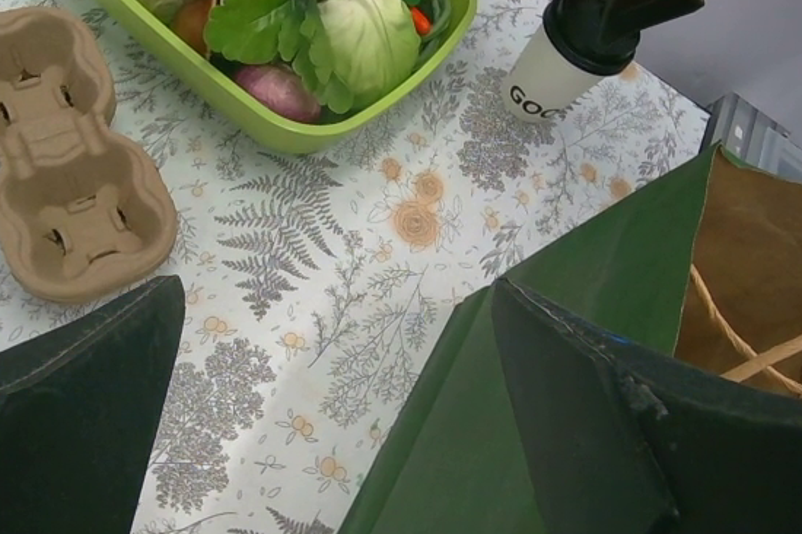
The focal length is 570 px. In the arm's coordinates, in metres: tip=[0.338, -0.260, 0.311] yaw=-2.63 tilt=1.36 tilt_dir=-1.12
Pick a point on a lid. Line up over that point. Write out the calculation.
Lid: pixel (573, 16)
Going straight down, the gripper lands at: (224, 428)
Offset right in the picture ≈ 0.254 m
Offset up in the picture ≈ 0.336 m
Picture right, in the arm's axes = (cos(yaw), sin(yaw)) = (cos(-2.63), sin(-2.63)) = (-0.872, -0.490)
Picture up, in the arm's axes = (-sin(yaw), cos(yaw)) = (0.490, -0.872)
Move = offset right × picture right + offset up × picture up = 0.254 × (-0.872, -0.490) + 0.336 × (0.490, -0.872) = (-0.057, -0.417) m
Goal = tip + move = (0.338, -0.260) + (-0.057, -0.417) = (0.281, -0.677) m
Distance to move = √((-0.057)² + (-0.417)²) = 0.421 m
Lined up already (within 0.02 m)? 0.421 ≥ 0.02, so no
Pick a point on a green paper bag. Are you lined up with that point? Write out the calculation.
Green paper bag: pixel (446, 498)
Going straight down, the gripper lands at: (224, 428)
Offset right in the picture ≈ 0.098 m
Offset up in the picture ≈ -0.046 m
Picture right, in the arm's axes = (cos(yaw), sin(yaw)) = (cos(-2.63), sin(-2.63)) = (-0.872, -0.490)
Picture up, in the arm's axes = (-sin(yaw), cos(yaw)) = (0.490, -0.872)
Move = offset right × picture right + offset up × picture up = 0.098 × (-0.872, -0.490) + (-0.046) × (0.490, -0.872) = (-0.108, -0.008) m
Goal = tip + move = (0.338, -0.260) + (-0.108, -0.008) = (0.230, -0.268) m
Distance to move = √((-0.108)² + (-0.008)²) = 0.108 m
Lined up (within 0.02 m)? 0.108 ≥ 0.02, so no
